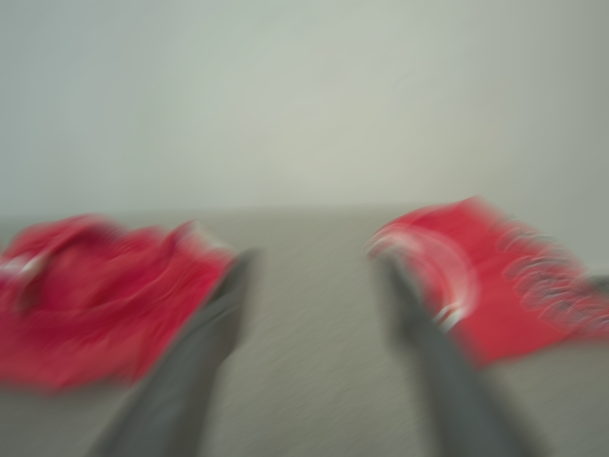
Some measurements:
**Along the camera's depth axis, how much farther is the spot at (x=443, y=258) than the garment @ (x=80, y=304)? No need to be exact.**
about 8 centimeters

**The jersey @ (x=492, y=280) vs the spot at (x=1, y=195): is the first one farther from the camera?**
no

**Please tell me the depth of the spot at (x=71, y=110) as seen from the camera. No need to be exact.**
about 60 centimeters

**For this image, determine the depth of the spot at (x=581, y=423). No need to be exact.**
about 18 centimeters

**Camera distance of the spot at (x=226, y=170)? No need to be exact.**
about 65 centimeters

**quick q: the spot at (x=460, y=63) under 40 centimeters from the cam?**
no

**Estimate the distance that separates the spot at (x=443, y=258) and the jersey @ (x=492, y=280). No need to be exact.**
about 5 centimeters

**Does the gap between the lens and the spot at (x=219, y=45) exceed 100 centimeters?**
no

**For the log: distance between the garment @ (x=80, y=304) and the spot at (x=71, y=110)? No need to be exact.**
about 54 centimeters

